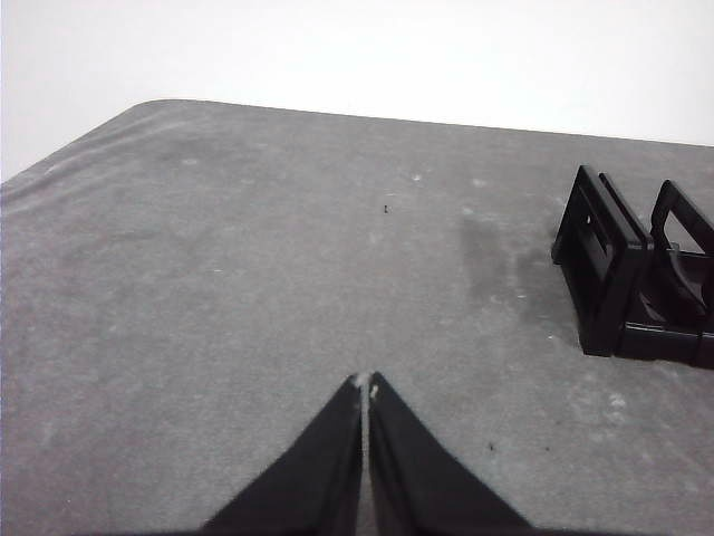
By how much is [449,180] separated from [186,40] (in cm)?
42.0

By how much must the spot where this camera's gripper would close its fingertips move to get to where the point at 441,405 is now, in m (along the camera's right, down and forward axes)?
(0.040, 0.045, 0.152)

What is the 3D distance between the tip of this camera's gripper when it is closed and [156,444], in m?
0.167

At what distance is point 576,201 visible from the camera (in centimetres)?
36.9

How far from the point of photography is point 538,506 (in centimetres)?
22.9

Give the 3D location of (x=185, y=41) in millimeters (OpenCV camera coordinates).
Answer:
(-243, -307, 689)

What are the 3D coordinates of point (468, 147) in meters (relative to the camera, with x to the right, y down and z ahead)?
(0.127, -0.150, 0.631)

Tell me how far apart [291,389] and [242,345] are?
0.047m

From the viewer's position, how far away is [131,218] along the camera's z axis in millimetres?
428

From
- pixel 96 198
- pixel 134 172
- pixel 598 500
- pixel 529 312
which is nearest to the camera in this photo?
pixel 598 500

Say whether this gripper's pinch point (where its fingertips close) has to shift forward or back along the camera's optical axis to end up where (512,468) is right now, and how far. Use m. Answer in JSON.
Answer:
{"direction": "forward", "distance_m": 0.122}

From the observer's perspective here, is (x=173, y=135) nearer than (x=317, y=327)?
No

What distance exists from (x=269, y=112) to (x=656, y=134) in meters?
0.531

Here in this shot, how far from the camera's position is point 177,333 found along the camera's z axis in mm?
312

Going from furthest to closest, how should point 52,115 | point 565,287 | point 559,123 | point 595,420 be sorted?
point 52,115 → point 559,123 → point 565,287 → point 595,420

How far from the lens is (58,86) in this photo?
726 mm

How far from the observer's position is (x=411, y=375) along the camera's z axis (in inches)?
11.54

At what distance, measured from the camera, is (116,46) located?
27.43 inches

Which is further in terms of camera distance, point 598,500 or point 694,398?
point 694,398

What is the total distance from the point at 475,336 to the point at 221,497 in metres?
0.178

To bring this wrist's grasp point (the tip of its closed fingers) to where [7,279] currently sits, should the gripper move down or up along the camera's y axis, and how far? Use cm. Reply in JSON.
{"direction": "up", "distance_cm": 2.2}

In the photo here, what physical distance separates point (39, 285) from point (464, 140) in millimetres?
500

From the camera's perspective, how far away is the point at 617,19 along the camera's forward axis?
0.622m

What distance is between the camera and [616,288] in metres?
0.293

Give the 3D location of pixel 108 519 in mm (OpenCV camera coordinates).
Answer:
(-107, 105, 212)

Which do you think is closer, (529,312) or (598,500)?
(598,500)

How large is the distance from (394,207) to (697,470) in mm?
309
